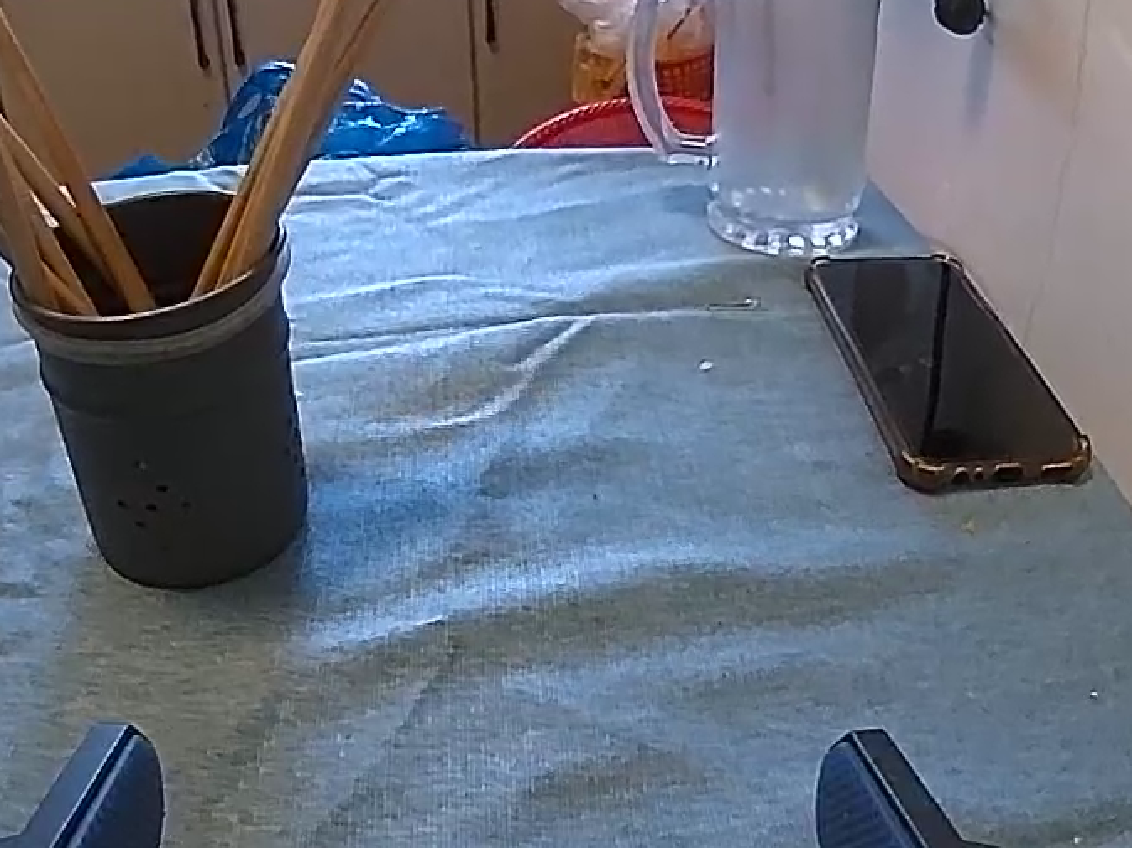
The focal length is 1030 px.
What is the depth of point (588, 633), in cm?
29.5
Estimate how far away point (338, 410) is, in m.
0.391
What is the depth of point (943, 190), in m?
0.721
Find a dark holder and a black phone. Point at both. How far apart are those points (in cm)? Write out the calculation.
Dark holder: pixel (173, 405), depth ≈ 27.4 cm
Black phone: pixel (958, 398), depth ≈ 36.9 cm
Gap in the image plane ≈ 26.8 cm
Depth gap = 36.9 - 27.4 = 9.5 cm
Distance = √(gap in the image plane² + depth gap²) = √(26.8² + 9.5²) = 28.4 cm
